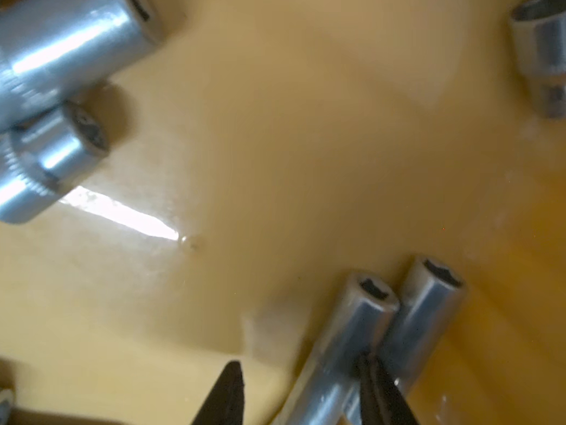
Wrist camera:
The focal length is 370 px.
Operator: Which one, the storage box at pixel (x=309, y=81) or the neighbour socket at pixel (x=423, y=306), is closer to the gripper's fingertips?
Robot: neighbour socket
Operator: Tell me the move, in the camera's own directions (left/right, up/down, forward/back), that brings the slim socket at pixel (x=343, y=352) to where the neighbour socket at pixel (x=423, y=306) is. Give it in meters. Count right and down and forward as positive.
Robot: +0.020, -0.011, -0.001
